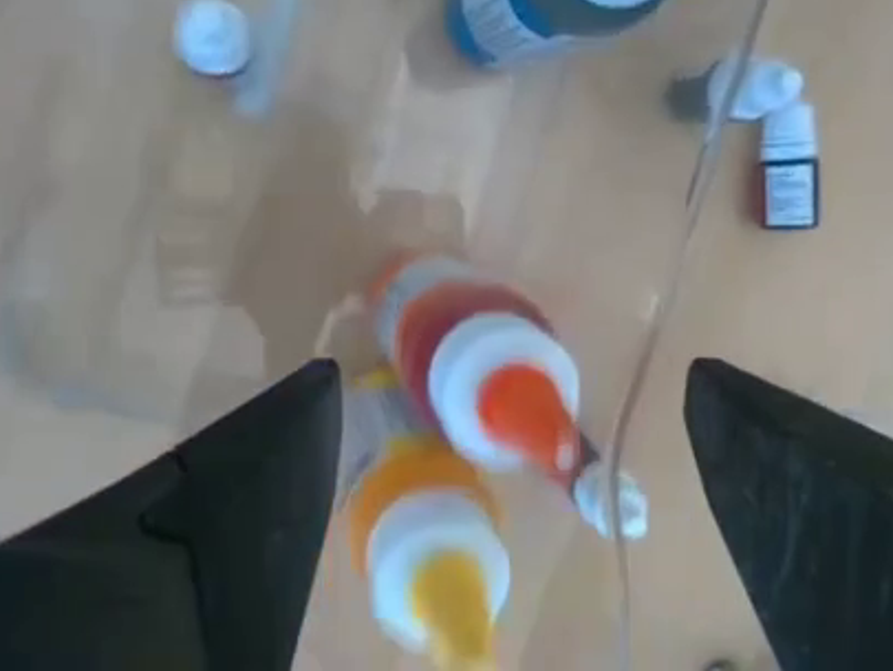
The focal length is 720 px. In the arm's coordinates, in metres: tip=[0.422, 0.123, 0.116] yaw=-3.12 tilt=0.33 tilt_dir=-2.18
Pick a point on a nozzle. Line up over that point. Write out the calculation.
Nozzle: at (450, 605)
Spot straight below the gripper: (467, 357)
Gap right in the image ≈ -0.005 m
Gap up in the image ≈ -0.044 m
Image right, in the arm's axes = (cos(yaw), sin(yaw)) = (cos(-3.12), sin(-3.12)) = (-1.000, -0.022)
Image up, in the arm's axes = (-sin(yaw), cos(yaw)) = (0.022, -1.000)
Move = gap right * image right + gap up * image up = -0.005 * (-1.000, -0.022) + (-0.044) * (0.022, -1.000) = (0.004, 0.044) m
Target = tip + move = (0.422, 0.123) + (0.004, 0.044) = (0.426, 0.167) m
Length of the move = sqrt(0.004^2 + 0.044^2) = 0.044 m
Lined up before moving (within 0.02 m)? 0.044 >= 0.02, so no
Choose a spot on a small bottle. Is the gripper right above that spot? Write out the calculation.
Small bottle: at (788, 195)
Spot straight below the gripper: (467, 357)
Gap right in the image ≈ 0.127 m
Gap up in the image ≈ 0.031 m
Image right, in the arm's axes = (cos(yaw), sin(yaw)) = (cos(-3.12), sin(-3.12)) = (-1.000, -0.022)
Image up, in the arm's axes = (-sin(yaw), cos(yaw)) = (0.022, -1.000)
Move = gap right * image right + gap up * image up = 0.127 * (-1.000, -0.022) + 0.031 * (0.022, -1.000) = (-0.126, -0.034) m
Target = tip + move = (0.422, 0.123) + (-0.126, -0.034) = (0.296, 0.089) m
Length of the move = sqrt((-0.126)^2 + (-0.034)^2) = 0.131 m
Lined up (within 0.02 m)? 0.131 >= 0.02, so no
